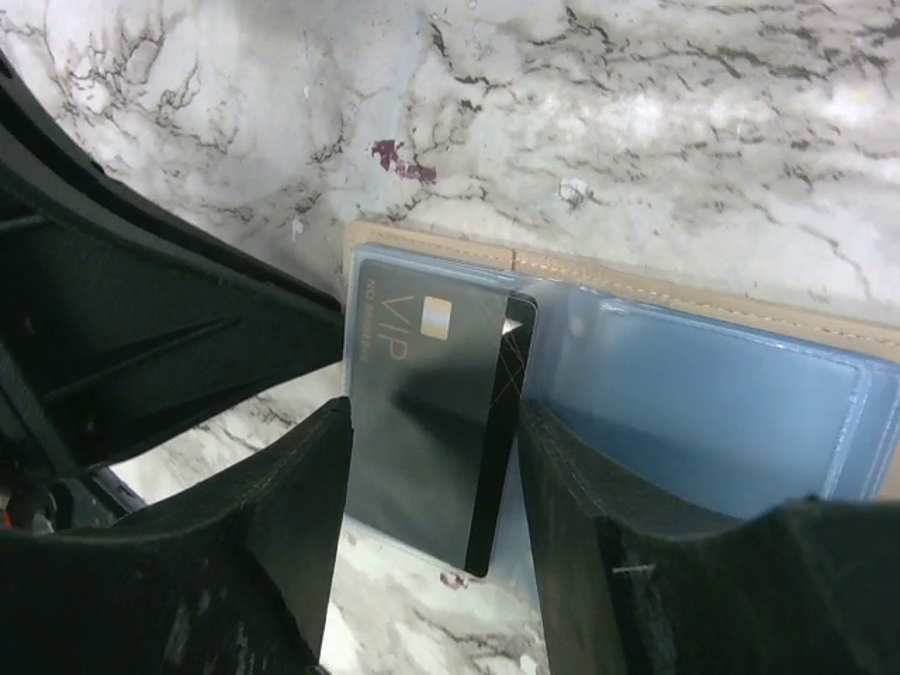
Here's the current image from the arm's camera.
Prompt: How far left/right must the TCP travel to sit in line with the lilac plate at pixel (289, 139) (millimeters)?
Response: No lilac plate in this image.

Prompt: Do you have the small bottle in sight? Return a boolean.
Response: False

